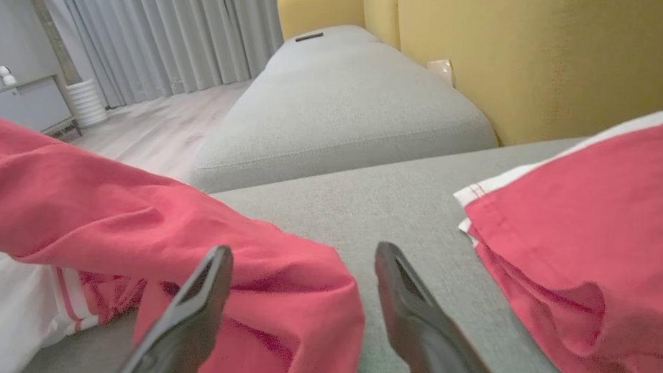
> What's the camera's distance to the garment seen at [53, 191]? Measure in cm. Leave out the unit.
18.3
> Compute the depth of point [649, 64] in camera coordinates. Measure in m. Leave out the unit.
0.498
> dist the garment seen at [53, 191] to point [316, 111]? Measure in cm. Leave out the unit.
55.2
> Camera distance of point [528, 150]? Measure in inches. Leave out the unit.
15.9
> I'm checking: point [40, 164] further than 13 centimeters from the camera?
Yes
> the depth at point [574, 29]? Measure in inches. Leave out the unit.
19.4
